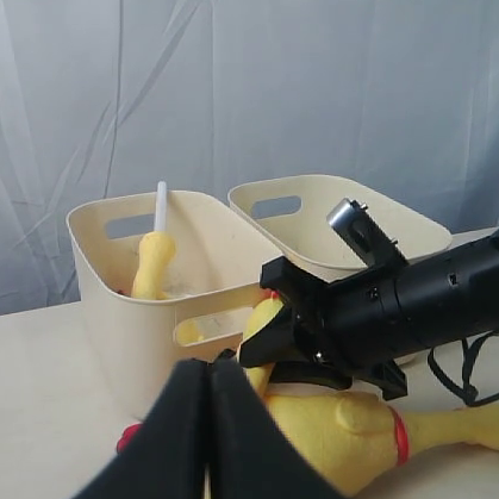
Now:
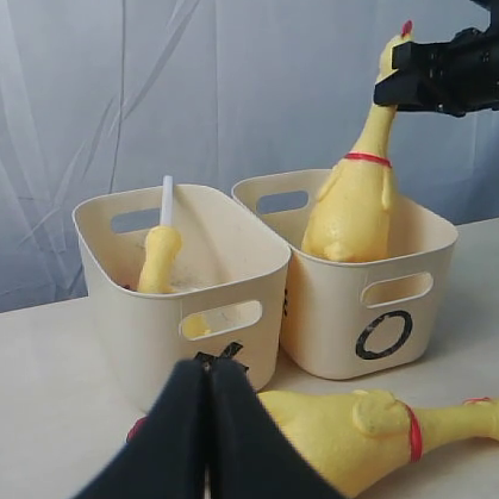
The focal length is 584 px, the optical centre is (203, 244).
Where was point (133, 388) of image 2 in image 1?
[125, 394]
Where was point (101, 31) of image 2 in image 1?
[98, 37]
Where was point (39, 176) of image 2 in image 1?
[34, 181]
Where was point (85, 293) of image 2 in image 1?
[77, 298]
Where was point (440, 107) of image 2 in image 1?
moved
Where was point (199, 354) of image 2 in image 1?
[193, 359]
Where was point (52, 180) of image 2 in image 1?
[47, 184]
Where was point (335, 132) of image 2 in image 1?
[329, 141]
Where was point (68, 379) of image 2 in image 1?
[59, 384]
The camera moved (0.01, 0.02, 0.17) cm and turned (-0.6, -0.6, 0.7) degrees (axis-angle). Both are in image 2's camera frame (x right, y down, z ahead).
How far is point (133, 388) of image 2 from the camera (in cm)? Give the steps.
In image 1: (125, 394)
Lens distortion: small
With the camera's turn undone = (125, 394) rotated by (0.6, 0.6, -0.7) degrees = (133, 388)
Parallax in x = 133 - 133 = 0 px, too small to triangulate
Depth by eye: about 55.0 cm
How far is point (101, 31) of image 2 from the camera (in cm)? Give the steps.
In image 1: (98, 37)
Lens distortion: small
With the camera's turn undone = (98, 37) rotated by (0.6, 0.6, -0.7) degrees = (101, 32)
Parallax in y = 32 - 31 = 1 px, too small to triangulate
Depth by eye: about 74.4 cm
